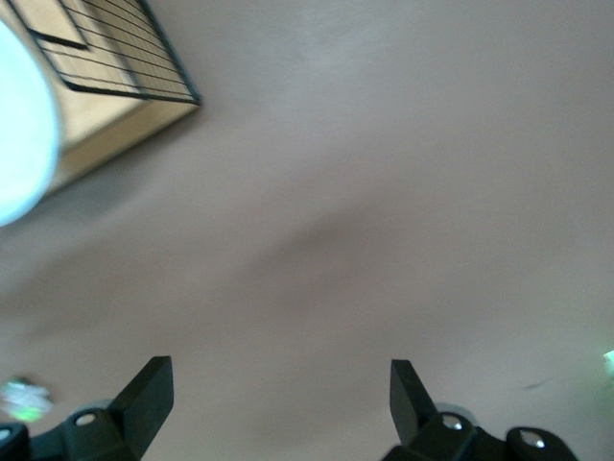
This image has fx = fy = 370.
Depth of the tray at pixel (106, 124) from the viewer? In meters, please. 0.301 m
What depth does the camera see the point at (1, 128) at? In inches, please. 11.6 in
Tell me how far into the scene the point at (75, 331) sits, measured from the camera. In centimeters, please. 54.1 cm
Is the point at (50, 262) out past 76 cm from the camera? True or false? false
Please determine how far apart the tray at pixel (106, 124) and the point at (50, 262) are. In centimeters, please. 31.3 cm
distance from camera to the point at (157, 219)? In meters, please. 0.488 m
